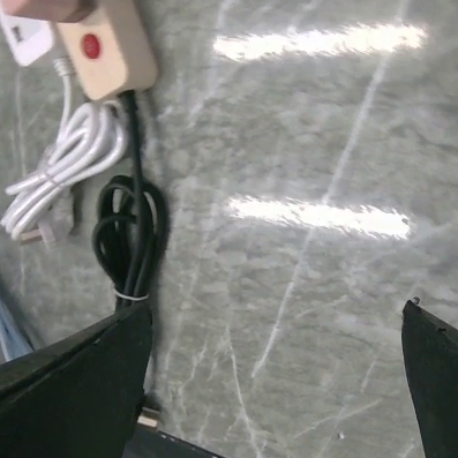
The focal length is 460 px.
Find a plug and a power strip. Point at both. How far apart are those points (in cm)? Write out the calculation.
Plug: pixel (62, 2), depth ~ 26.0 cm
Power strip: pixel (109, 46), depth ~ 28.7 cm
Difference across the image ~ 2.1 cm
Depth difference = 28.7 - 26.0 = 2.7 cm
Straight-line distance = sqrt(difference across the image**2 + depth difference**2) = sqrt(2.1**2 + 2.7**2) = 3.4 cm
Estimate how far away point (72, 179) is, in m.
0.350
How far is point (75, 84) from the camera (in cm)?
34.0
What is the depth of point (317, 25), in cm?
25.3
